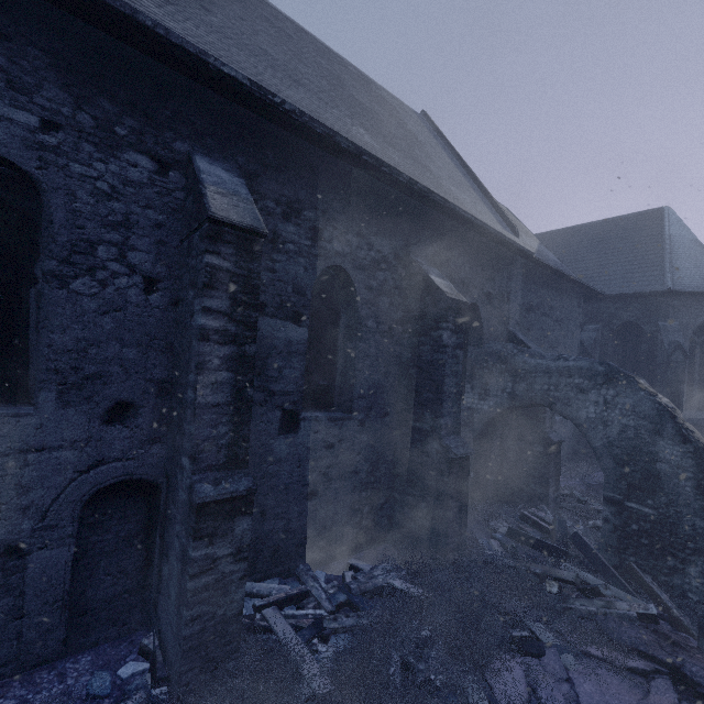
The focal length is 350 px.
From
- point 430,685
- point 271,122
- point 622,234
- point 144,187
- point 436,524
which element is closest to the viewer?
point 430,685

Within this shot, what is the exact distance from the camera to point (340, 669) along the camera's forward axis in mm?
3984

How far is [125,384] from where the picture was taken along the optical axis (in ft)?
14.1

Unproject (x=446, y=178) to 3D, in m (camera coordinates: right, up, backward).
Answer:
(2.58, 4.75, -9.65)

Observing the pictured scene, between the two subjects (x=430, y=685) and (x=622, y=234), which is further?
(x=622, y=234)

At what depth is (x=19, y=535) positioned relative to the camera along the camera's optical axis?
3.74 metres

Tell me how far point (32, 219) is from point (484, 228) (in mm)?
8212

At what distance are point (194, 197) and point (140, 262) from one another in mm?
1061

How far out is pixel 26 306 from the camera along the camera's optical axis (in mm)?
3979

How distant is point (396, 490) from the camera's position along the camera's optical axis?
7.11m

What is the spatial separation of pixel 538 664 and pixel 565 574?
2.08 m

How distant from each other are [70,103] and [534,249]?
13296 mm

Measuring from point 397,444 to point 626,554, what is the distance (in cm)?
437

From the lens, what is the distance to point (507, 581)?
18.2 feet

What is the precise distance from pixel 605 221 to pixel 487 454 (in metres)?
16.5

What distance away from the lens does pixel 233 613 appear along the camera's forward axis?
3719 mm

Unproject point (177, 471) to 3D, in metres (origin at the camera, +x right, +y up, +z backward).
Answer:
(-2.01, -1.37, -4.05)

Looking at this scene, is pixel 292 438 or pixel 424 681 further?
pixel 292 438

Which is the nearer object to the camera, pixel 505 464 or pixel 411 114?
pixel 505 464

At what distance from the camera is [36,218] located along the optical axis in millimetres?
4004

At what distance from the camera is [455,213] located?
305 inches

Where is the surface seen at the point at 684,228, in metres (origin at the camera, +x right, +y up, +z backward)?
(15.05, 5.60, -15.92)

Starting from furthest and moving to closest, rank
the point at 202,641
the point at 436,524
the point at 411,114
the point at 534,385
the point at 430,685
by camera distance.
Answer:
the point at 411,114 → the point at 534,385 → the point at 436,524 → the point at 430,685 → the point at 202,641
